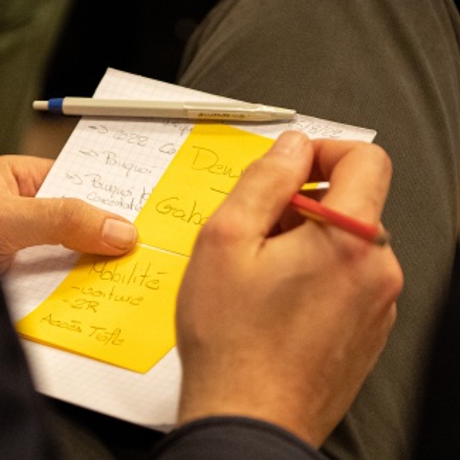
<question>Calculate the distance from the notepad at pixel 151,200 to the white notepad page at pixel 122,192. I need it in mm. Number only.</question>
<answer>17</answer>
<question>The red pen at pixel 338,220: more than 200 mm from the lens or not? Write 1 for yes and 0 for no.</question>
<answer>1</answer>
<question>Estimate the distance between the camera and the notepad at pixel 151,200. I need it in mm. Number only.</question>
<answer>692</answer>
